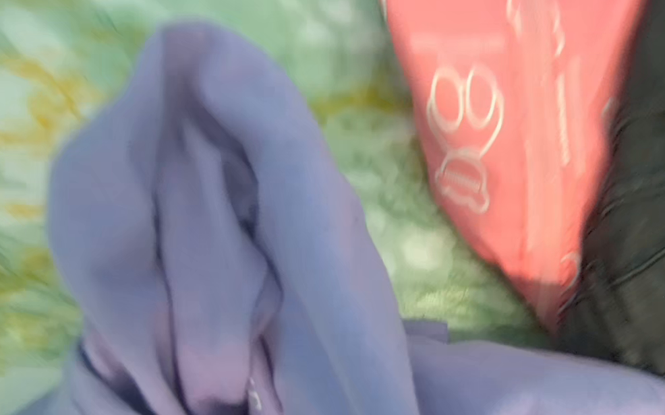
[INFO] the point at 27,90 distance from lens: 22.9 cm
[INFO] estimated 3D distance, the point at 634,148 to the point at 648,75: 3.6 cm
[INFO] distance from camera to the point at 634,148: 20.3 cm
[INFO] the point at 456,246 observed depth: 26.3 cm
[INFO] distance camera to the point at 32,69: 23.0 cm
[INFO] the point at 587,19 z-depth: 21.8 cm
